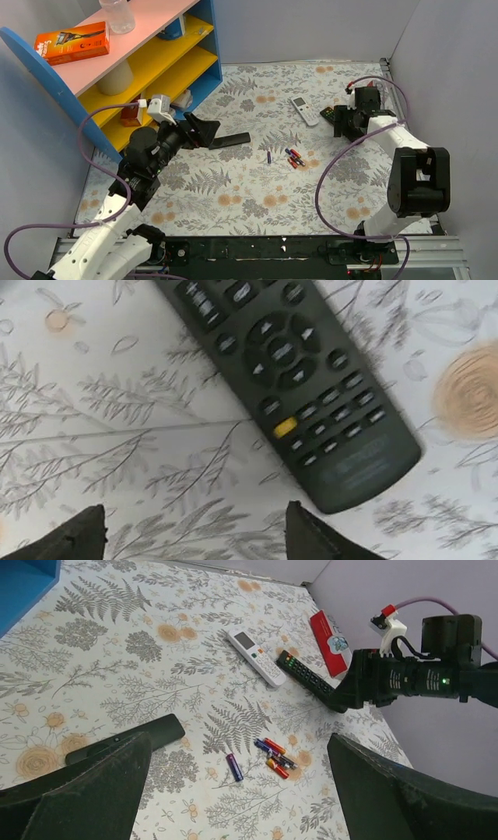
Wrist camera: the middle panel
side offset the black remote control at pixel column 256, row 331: Right: 0.8 inches
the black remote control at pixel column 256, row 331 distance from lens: 6.3 inches
